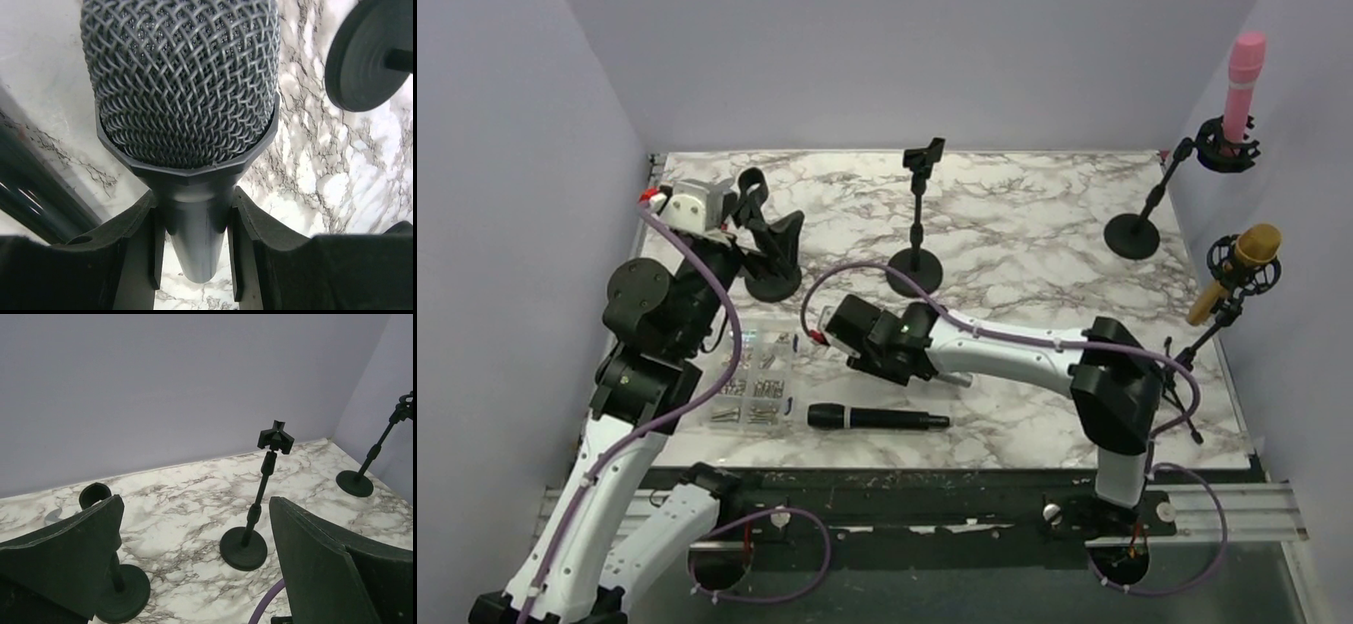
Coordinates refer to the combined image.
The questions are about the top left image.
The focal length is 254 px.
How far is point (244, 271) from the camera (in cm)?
7.6
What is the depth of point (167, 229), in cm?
12.5
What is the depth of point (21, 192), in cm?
14.9
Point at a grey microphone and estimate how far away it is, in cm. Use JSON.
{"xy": [184, 97], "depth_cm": 6.5}
